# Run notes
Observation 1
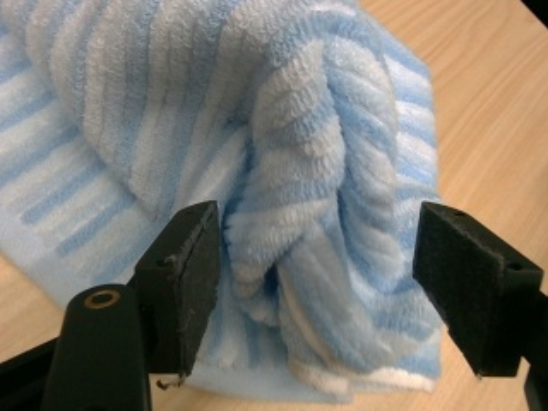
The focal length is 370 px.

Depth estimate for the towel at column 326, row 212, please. 0.11 meters
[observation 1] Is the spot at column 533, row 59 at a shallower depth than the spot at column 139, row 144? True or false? False
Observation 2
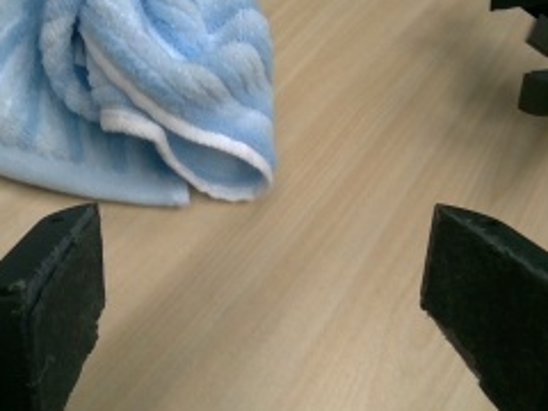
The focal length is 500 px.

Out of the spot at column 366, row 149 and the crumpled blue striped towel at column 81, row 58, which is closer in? The crumpled blue striped towel at column 81, row 58
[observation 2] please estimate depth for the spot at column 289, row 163 0.23 meters
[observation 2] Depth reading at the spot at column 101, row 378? 0.15 meters
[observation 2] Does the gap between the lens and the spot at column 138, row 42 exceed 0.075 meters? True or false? True
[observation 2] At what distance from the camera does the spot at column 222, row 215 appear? 0.20 meters
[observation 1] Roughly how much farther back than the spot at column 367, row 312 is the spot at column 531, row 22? 0.18 meters
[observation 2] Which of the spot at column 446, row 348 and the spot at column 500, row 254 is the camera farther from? The spot at column 446, row 348
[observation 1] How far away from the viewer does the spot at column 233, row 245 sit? 0.13 meters
